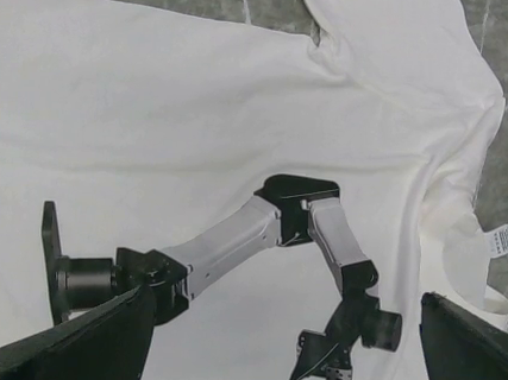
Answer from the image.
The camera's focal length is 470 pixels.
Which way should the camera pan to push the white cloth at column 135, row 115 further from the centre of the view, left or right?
right
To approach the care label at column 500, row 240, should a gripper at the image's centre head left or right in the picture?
right
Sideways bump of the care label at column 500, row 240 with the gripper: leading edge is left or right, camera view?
right
